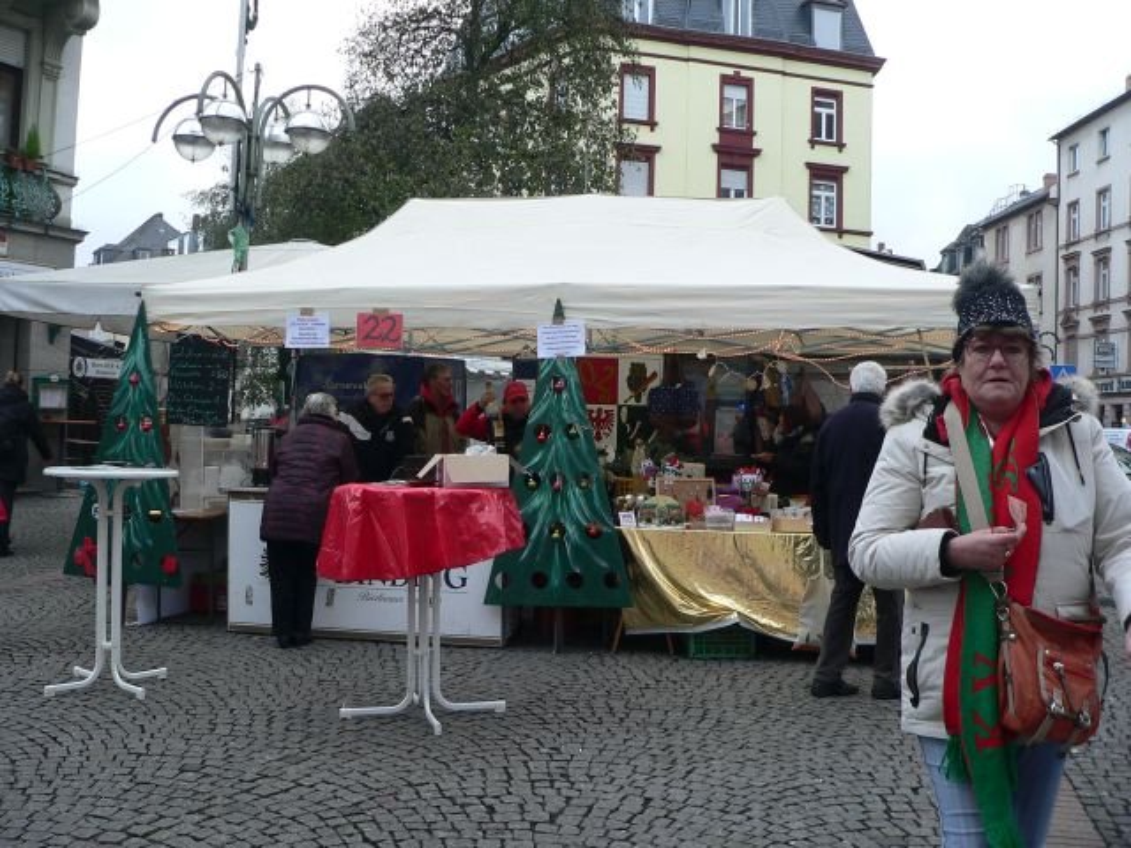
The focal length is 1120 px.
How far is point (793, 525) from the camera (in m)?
7.270
